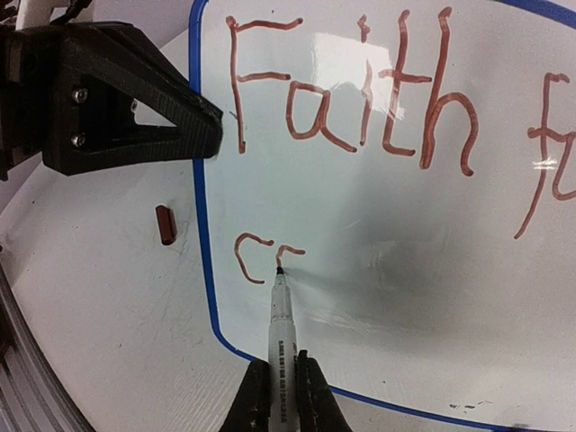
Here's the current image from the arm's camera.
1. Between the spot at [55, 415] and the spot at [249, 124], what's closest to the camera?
the spot at [249, 124]
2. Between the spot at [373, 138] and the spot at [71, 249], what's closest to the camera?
the spot at [373, 138]
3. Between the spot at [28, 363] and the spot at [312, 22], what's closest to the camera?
the spot at [312, 22]
